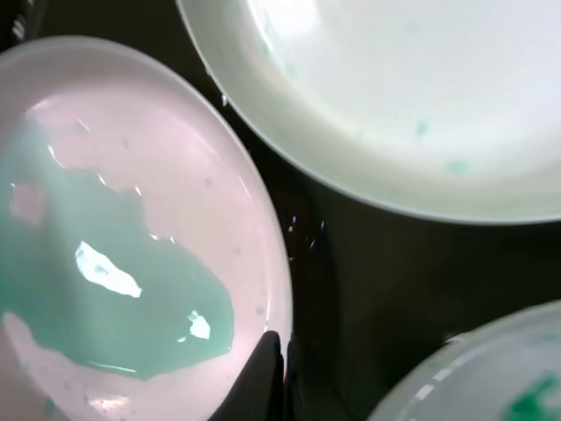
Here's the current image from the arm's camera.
distant one of the surface at [55, 385], the surface at [441, 35]: the surface at [55, 385]
farther-by the surface at [49, 372] vs the surface at [115, 53]: 3 centimeters
the smeared plate at [89, 269] camera range: 17 centimeters
range to the surface at [122, 317]: 16 centimeters
measured depth of the surface at [428, 313]: 13 centimeters
